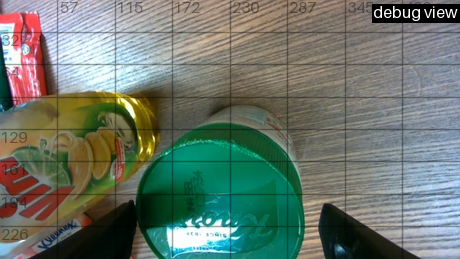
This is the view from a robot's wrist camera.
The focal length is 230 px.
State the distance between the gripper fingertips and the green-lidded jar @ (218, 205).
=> 13 mm.
